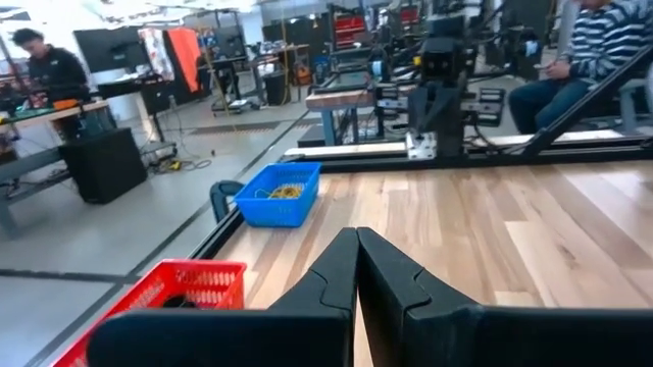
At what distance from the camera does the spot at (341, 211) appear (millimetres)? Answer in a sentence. The camera depth at the spot at (341, 211) is 555 mm.
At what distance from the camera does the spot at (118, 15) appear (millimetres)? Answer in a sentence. The camera depth at the spot at (118, 15) is 3904 mm.
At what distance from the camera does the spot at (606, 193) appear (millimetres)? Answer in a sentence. The camera depth at the spot at (606, 193) is 496 mm.
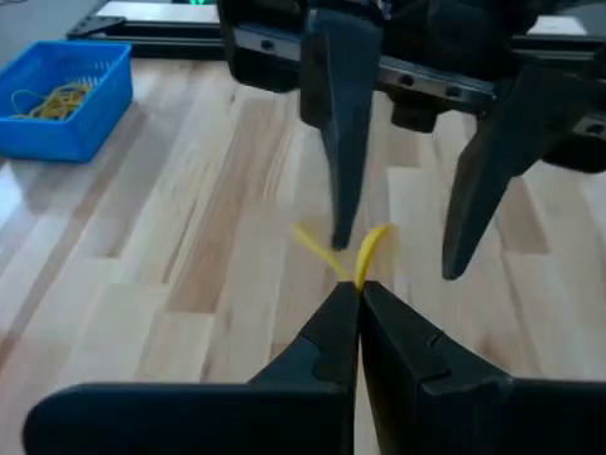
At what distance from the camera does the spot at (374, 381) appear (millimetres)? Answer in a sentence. The camera depth at the spot at (374, 381) is 84 mm.
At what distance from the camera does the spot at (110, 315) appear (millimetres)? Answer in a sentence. The camera depth at the spot at (110, 315) is 305 mm.
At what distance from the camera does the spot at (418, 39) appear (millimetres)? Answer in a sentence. The camera depth at the spot at (418, 39) is 159 mm.
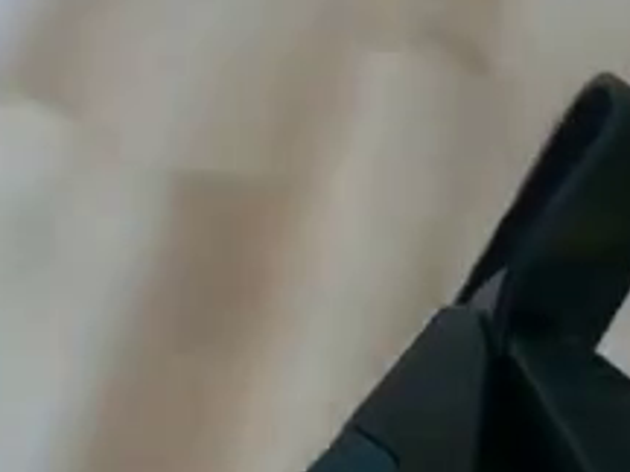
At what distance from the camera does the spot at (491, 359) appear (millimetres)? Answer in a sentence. The camera depth at the spot at (491, 359) is 90 mm.
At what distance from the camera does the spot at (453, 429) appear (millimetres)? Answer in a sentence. The camera depth at the spot at (453, 429) is 74 mm.
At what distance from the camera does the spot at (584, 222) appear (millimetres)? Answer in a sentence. The camera depth at the spot at (584, 222) is 102 mm.
